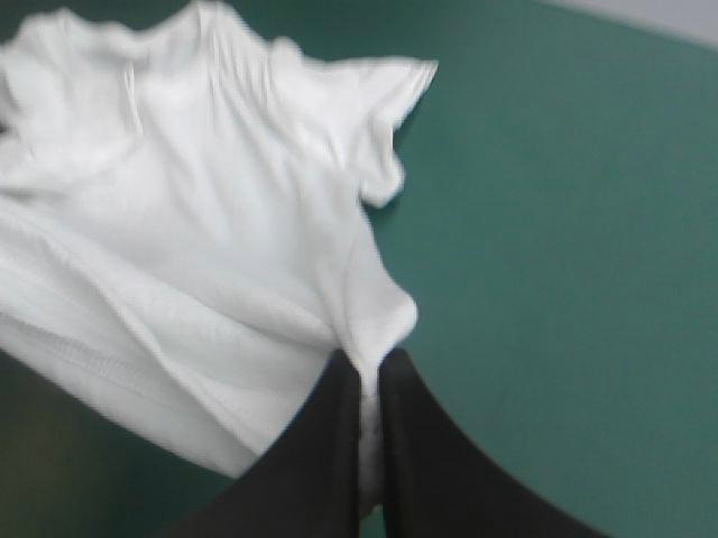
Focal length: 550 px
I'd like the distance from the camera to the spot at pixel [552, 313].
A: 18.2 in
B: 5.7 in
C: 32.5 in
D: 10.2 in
A: 18.2 in
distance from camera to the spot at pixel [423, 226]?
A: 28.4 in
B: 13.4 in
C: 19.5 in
C: 19.5 in
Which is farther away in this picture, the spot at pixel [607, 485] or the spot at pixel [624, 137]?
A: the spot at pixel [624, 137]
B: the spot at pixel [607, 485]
A: the spot at pixel [624, 137]
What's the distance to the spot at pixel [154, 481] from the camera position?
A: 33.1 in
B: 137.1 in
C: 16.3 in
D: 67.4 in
C: 16.3 in
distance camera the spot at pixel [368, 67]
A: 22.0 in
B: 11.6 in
A: 22.0 in
